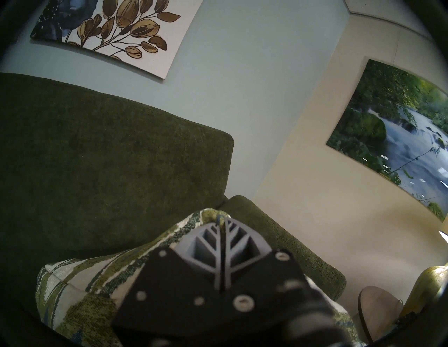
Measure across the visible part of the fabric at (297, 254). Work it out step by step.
Physical span ≈ 45.6 cm
Endpoints: (229, 199), (342, 291)
Span in pixels = √((342 - 229)² + (291 - 199)²) = 146 px
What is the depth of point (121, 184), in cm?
43.9
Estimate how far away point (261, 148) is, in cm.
141.2
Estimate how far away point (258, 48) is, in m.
0.897
